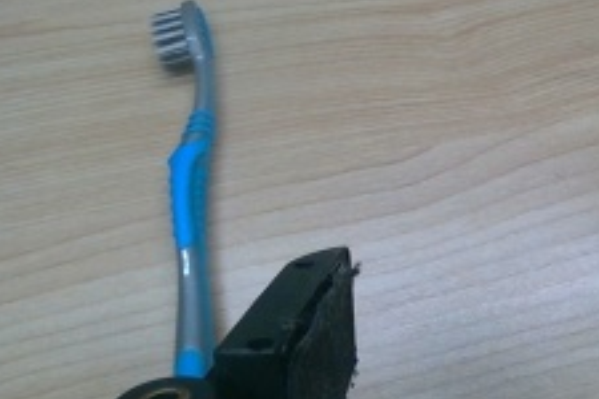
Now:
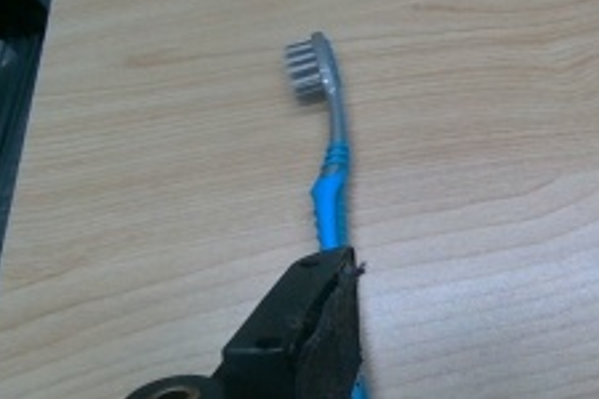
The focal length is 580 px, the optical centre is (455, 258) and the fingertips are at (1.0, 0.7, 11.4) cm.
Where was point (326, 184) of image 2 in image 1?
[183, 153]
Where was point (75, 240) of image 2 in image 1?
out of view
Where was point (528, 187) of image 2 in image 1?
[405, 154]
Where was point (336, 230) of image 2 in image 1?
[191, 200]
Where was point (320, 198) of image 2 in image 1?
[176, 167]
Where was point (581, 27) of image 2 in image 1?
out of view
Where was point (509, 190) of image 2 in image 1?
[385, 158]
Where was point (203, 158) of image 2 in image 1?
[59, 131]
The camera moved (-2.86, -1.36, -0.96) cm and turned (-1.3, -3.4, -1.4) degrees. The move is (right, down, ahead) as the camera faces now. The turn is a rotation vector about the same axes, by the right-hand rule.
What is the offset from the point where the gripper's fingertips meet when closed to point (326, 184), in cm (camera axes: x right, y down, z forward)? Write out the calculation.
Same point in image 1: (183, 153)
Lens distortion: small
With the camera's turn undone = (183, 153) rotated by (1.3, 3.4, 1.4) degrees = (226, 136)
Parallax in x = 226 - 326 = -100 px
Pixels from centre = 226 - 455 = -229 px
Depth = (focal length × move right - pixels from centre × move ahead) / parallax = (580 × (-2.86) - (-229) × (-0.96)) / (-100) = (-1658.8 - 219.84) / (-100) = -1878.64 / (-100) = 18.8 cm
Right of the camera = (x - centre x) × depth / focal length = (326 - 455) × 18.8 / 580 = -4.2 cm
Down from the camera = (y - centre y) × depth / focal length = (184 - 258) × 18.8 / 580 = -2.4 cm
From the fingertips = (right, down, depth) - fingertips = (-4.2, -2.4, 18.8) - (1.0, 0.7, 11.4) = (-5.2, -3.1, 7.4) cm
Between the fingers? no
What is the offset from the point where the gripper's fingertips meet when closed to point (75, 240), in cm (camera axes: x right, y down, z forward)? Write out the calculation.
Same point in image 1: out of view, so can't triangulate
Depth by eye ≈ 19.4 cm
Right of the camera = (x - centre x) × depth / focal length = (75 - 455) × 19.4 / 580 = -12.7 cm
Down from the camera = (y - centre y) × depth / focal length = (240 - 258) × 19.4 / 580 = -0.6 cm
From the fingertips = (right, down, depth) - fingertips = (-12.7, -0.6, 19.4) - (1.0, 0.7, 11.4) = (-13.7, -1.3, 8.0) cm
Between the fingers? no
